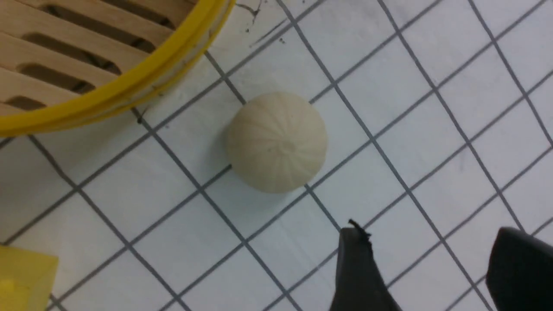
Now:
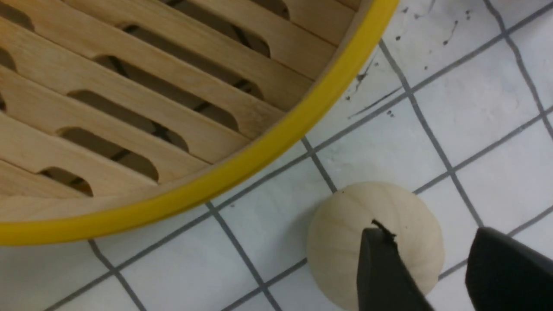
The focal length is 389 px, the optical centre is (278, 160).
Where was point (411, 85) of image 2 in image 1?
[294, 16]
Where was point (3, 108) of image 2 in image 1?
out of view
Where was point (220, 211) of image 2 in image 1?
[157, 132]
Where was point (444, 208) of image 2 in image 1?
[333, 112]
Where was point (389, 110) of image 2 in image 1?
[280, 38]
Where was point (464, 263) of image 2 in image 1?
[353, 153]
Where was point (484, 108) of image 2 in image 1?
[353, 31]
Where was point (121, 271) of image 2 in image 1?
[83, 188]
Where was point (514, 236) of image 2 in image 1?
[386, 131]
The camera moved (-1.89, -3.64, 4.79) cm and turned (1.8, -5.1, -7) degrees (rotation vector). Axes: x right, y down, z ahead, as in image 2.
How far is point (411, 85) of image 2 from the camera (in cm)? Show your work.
Match in image 1: (294, 16)
Lens distortion: small
Without the rotation = (294, 16) rotated by (-1.8, 5.1, 7) degrees = (345, 34)
Shift in x = 345 - 411 = -66 px
Pixels from centre = 345 - 278 = 67 px
Depth = (focal length * move right - pixels from centre * move ahead) / shift = (389 * (-1.89) - 67 * 4.79) / (-66) = (-735.21 - 320.93) / (-66) = -1056.14 / (-66) = 16.0 cm
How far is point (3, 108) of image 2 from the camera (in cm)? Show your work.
Match in image 1: out of view, so can't triangulate
Depth ~ 12.7 cm
